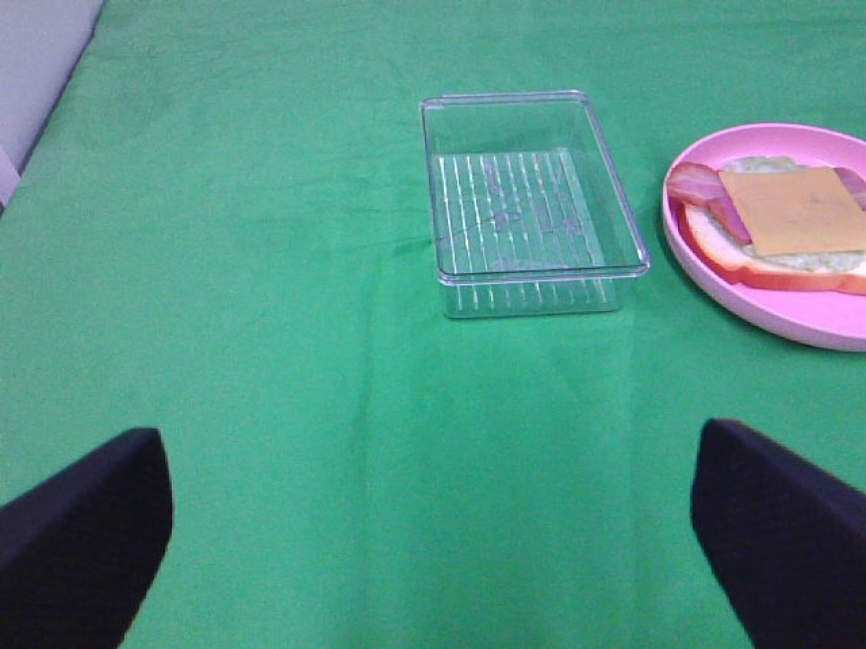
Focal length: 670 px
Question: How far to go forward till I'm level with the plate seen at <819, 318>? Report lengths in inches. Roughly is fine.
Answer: 12 inches

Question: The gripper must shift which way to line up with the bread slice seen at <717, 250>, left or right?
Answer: right

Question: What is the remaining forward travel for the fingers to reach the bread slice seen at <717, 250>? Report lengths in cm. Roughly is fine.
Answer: 33 centimeters

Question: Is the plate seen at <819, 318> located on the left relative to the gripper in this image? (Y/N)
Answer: N

